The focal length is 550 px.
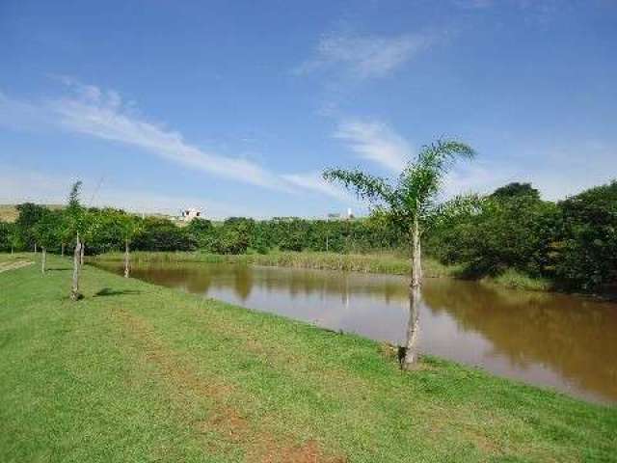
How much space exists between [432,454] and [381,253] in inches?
2557

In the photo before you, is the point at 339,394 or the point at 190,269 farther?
the point at 190,269

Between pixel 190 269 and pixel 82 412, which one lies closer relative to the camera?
pixel 82 412

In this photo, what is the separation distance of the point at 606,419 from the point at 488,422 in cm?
243

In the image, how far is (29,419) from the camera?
9.91 meters

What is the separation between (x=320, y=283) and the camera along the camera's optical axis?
4553cm

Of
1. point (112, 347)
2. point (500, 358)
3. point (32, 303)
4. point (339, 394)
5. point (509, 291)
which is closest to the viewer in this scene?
point (339, 394)

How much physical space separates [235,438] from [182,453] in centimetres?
90

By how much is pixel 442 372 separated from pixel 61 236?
2047cm

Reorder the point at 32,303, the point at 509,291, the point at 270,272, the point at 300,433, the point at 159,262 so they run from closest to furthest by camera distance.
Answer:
1. the point at 300,433
2. the point at 32,303
3. the point at 509,291
4. the point at 270,272
5. the point at 159,262

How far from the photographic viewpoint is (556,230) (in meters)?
42.9

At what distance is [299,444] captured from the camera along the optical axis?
862cm

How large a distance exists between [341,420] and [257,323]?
938 cm

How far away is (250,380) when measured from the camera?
11.8m

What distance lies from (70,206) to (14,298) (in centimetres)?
469

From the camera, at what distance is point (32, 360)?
13.4 metres

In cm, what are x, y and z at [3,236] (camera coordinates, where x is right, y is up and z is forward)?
(-3825, -66, 6850)

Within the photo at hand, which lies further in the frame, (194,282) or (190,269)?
(190,269)

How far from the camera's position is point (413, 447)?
852cm

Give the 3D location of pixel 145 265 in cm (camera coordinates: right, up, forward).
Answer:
(-1871, -392, 6256)

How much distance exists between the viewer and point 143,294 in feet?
85.4

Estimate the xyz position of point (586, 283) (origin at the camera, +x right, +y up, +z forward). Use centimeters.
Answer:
(1932, -358, 3797)

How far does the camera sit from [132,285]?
3061 cm
